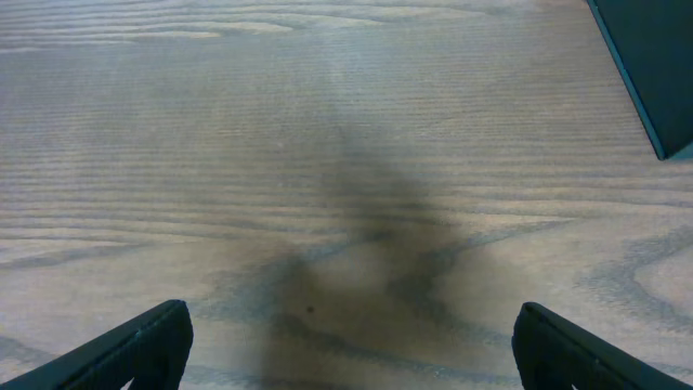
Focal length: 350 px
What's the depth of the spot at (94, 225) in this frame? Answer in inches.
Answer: Around 8.7 in.
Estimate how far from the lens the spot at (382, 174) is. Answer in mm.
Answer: Depth: 224 mm.
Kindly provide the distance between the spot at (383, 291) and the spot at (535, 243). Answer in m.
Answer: Estimated: 0.091 m.
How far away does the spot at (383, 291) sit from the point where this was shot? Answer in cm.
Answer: Its depth is about 19.2 cm.
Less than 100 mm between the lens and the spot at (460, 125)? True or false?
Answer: False
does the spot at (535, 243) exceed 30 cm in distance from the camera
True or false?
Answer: False
